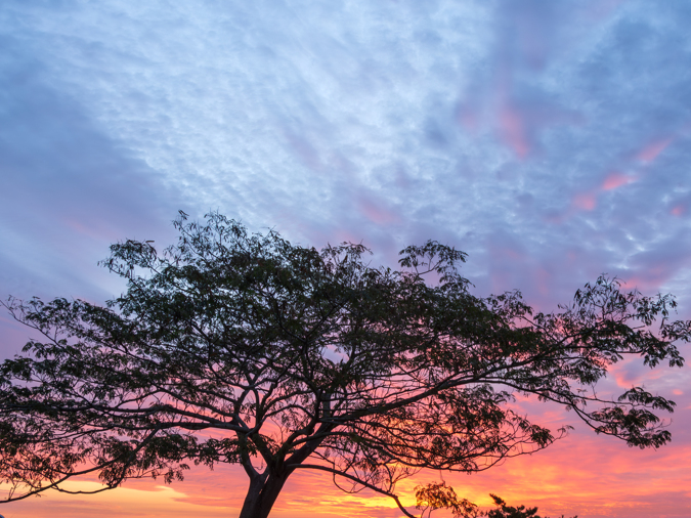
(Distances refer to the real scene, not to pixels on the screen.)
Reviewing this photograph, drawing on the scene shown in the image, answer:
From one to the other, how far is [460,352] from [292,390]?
4193 millimetres

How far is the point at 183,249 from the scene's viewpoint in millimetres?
15858

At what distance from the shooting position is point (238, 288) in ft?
47.8

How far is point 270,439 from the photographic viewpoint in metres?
15.9

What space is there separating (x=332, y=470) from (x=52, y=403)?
6697 mm

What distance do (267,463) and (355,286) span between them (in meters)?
5.07

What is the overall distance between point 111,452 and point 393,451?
669cm

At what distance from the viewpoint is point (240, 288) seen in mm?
14502

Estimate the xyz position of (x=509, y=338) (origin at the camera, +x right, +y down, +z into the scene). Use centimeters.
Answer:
(394, 193, 1450)

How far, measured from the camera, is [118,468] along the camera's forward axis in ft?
49.1

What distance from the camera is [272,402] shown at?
51.4 ft

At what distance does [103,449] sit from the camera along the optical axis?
15.2 metres

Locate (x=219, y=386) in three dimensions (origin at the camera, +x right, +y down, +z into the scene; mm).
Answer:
(-3109, 3212, 15700)

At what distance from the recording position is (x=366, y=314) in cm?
1468

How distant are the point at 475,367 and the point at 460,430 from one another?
1769 millimetres

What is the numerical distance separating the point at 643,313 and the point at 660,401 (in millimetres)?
2090

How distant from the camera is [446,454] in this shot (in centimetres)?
1512

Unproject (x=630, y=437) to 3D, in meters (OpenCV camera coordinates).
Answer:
(6.92, 4.37, 14.49)
